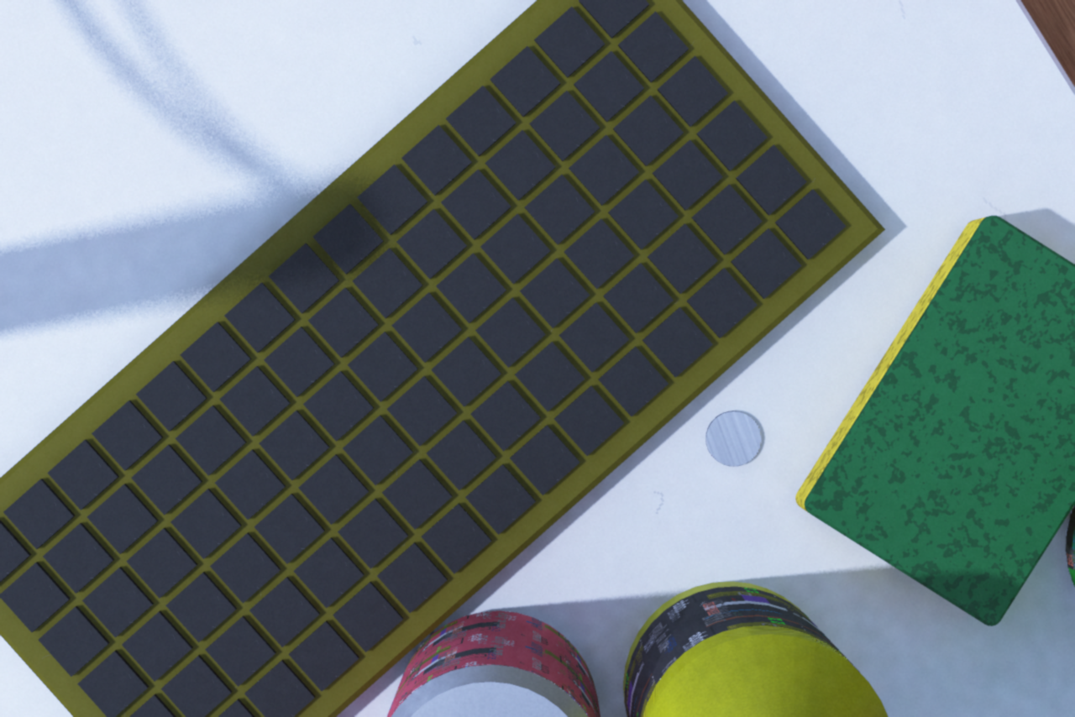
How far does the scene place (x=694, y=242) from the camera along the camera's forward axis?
0.688 metres

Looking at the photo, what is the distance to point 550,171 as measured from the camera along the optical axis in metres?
0.688

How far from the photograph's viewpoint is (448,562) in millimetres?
690

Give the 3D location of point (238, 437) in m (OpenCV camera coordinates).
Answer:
(-0.096, 0.025, 0.689)

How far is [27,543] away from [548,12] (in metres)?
0.240

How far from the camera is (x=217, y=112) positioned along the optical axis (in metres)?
0.705

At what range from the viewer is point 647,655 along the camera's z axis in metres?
0.652

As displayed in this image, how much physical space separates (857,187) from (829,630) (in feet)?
0.478

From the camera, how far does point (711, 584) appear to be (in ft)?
2.302

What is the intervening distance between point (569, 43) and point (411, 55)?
0.054 metres

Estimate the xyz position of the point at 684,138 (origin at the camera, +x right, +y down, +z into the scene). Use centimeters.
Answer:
(4.7, -7.1, 69.1)

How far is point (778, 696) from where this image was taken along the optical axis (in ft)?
1.844

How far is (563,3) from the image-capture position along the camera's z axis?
690mm

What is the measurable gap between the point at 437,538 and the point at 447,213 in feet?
0.343
